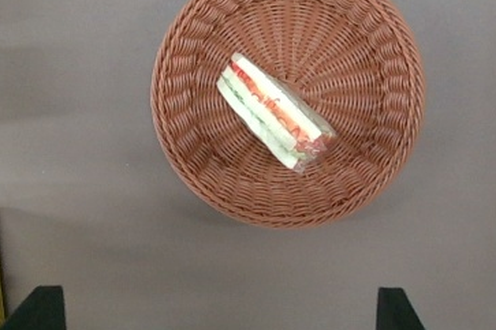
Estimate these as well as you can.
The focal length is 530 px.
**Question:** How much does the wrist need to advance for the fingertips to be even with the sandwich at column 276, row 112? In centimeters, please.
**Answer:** About 36.0 cm along the axis.

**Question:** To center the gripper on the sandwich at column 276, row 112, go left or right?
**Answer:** Right, as far as I can tell.

